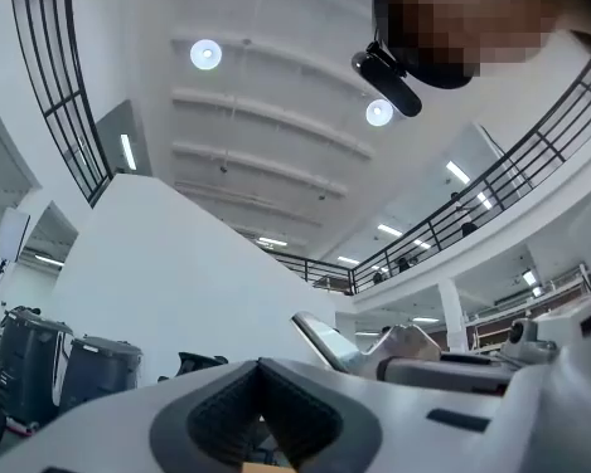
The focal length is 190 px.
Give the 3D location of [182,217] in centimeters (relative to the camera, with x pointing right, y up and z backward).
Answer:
(-182.8, 36.7, -277.9)

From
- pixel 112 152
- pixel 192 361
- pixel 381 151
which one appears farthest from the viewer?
pixel 381 151

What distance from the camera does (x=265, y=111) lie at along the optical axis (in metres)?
4.81

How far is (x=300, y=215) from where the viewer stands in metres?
8.36

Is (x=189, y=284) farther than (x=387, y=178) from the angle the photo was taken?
No

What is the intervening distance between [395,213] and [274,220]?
16.535ft

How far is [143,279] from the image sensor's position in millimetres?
1969

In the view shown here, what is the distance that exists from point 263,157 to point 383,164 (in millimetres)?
3898

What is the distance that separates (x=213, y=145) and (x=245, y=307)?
539.0 cm

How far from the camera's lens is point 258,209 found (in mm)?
7922

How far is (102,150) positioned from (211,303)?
3304 mm

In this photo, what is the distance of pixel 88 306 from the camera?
4.658 ft

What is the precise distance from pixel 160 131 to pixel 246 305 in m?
5.11

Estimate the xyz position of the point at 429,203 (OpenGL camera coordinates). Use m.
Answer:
(5.220, 1.400, -7.001)

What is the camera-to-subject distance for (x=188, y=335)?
189.1cm

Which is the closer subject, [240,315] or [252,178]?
[240,315]

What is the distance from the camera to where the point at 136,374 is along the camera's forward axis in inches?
42.57

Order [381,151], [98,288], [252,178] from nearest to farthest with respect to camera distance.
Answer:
[98,288] < [381,151] < [252,178]

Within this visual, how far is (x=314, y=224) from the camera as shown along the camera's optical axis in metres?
8.90

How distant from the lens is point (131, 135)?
3736mm

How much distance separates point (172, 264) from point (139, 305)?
2.352 ft

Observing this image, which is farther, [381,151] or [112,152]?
[381,151]

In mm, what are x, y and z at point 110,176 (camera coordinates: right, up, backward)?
(-3383, 1294, -2552)
